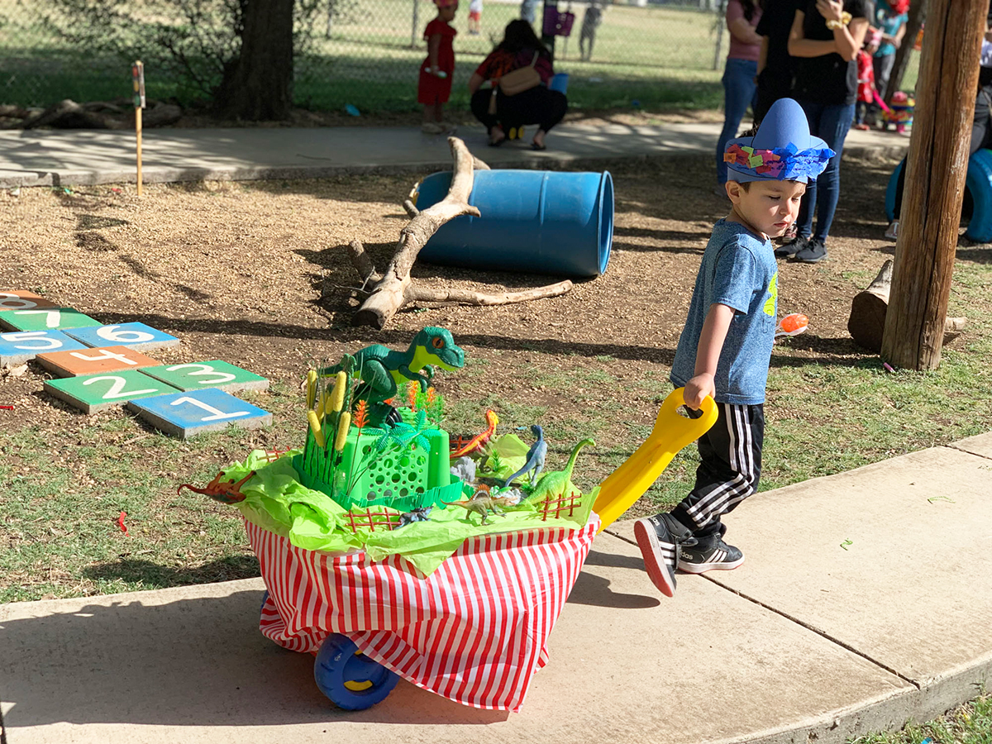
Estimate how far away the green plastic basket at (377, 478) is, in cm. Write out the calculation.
Endpoints: (298, 476), (447, 468)
True size: about 36.6 cm
Size in the image = sqrt((447 - 298)^2 + (476 - 468)^2) = 149 px
Focal length: about 1110 px
Distance from the camera = focal length * true size / size in the image = 1110 * 36.6 / 149 = 272.7 cm
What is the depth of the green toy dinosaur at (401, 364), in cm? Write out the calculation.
Endpoints: (362, 379), (460, 347)
True size: about 25.8 cm
Size in the image = sqrt((460 - 362)^2 + (379 - 347)^2) = 103 px
Distance from the camera = focal length * true size / size in the image = 1110 * 25.8 / 103 = 278.0 cm
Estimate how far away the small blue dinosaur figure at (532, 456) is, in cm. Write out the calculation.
Endpoints: (536, 424), (506, 486)
True size: about 17.6 cm
Size in the image = sqrt((536 - 506)^2 + (486 - 424)^2) = 69 px
Distance from the camera = focal length * true size / size in the image = 1110 * 17.6 / 69 = 283.1 cm
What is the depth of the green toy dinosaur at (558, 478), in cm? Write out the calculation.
Endpoints: (522, 504), (592, 439)
True size: about 23.5 cm
Size in the image = sqrt((592 - 522)^2 + (504 - 439)^2) = 96 px
Distance from the camera = focal length * true size / size in the image = 1110 * 23.5 / 96 = 271.7 cm
